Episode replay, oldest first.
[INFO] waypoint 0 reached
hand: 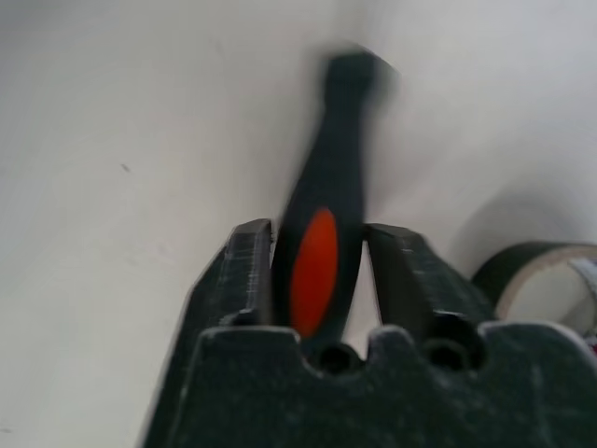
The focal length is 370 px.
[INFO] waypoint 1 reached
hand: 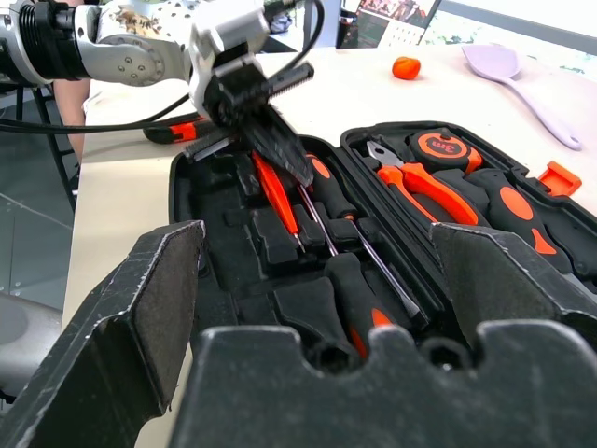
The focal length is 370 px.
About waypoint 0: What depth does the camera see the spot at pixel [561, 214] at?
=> I'd say 10.7 cm.
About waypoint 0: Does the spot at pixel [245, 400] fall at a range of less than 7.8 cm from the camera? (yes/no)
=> Yes.
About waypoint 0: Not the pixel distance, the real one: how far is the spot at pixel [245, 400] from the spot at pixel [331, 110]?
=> Close to 7.9 cm.
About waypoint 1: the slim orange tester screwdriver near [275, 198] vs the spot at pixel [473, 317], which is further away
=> The slim orange tester screwdriver near [275, 198] is the farther one.
